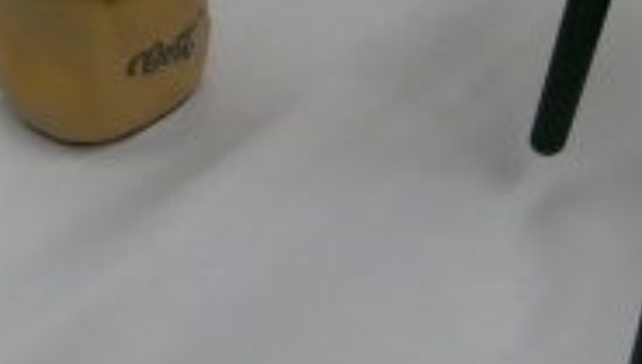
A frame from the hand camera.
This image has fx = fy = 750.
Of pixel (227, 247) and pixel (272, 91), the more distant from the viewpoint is pixel (272, 91).
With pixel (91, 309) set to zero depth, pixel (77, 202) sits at 3.3cm.
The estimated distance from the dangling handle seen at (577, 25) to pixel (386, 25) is 13.7cm.
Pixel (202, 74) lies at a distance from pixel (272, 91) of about 3.0cm.
